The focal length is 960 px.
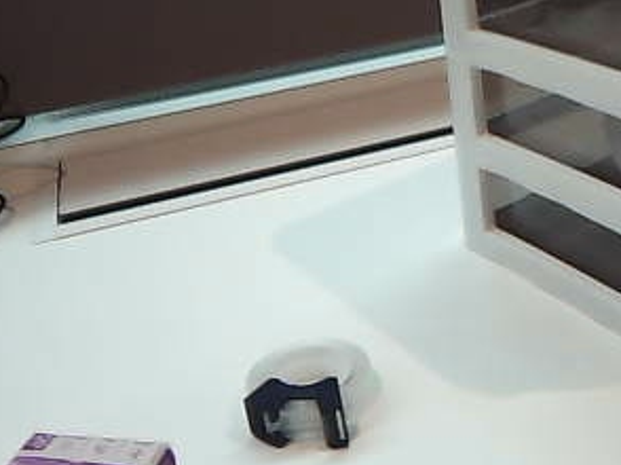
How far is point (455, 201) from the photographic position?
511 millimetres

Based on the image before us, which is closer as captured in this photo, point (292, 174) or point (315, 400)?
point (315, 400)

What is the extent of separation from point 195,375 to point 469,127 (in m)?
0.161

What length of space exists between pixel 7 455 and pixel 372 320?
153mm

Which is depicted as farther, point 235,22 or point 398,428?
point 235,22

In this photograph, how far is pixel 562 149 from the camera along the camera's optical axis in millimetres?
390

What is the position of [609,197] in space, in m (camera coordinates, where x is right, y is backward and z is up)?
(0.117, -0.366, 0.013)

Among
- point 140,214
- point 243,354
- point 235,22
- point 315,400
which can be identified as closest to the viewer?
point 315,400

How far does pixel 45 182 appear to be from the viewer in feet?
2.020

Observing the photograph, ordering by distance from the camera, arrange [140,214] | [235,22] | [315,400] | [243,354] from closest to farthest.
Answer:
[315,400] < [243,354] < [140,214] < [235,22]

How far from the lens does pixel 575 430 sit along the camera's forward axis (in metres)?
0.347

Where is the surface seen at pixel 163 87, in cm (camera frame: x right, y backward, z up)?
(-10.0, -67.4, 10.0)

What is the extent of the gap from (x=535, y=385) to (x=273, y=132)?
31.1 centimetres

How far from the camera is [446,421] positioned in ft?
1.193

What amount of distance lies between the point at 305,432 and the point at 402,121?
0.972 ft

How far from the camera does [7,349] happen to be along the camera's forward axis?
1.510ft

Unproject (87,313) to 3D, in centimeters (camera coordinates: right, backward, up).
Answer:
(-10.3, -47.5, -3.8)

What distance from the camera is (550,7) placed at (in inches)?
14.35

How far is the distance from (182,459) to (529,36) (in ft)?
0.696

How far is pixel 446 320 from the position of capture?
1.376 ft

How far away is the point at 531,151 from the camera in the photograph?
40.7 centimetres

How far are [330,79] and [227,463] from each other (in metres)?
0.388

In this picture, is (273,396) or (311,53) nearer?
(273,396)
